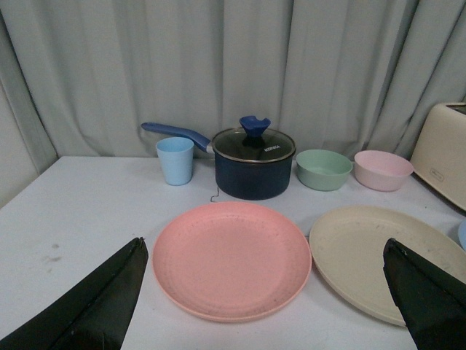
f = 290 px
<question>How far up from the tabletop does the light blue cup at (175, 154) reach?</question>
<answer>About 8.7 cm.</answer>
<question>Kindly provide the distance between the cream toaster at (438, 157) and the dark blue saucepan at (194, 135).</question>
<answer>About 50.1 cm.</answer>
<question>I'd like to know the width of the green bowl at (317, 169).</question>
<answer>About 11.0 cm.</answer>
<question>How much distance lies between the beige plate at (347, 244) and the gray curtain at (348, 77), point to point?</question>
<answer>About 33.8 cm.</answer>
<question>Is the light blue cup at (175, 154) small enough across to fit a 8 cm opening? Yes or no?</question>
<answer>Yes.</answer>
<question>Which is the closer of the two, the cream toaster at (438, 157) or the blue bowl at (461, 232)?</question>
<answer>The blue bowl.</answer>
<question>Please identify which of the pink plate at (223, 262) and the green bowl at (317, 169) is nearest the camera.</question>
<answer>The pink plate.</answer>
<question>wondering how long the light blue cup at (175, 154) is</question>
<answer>About 10.1 cm.</answer>
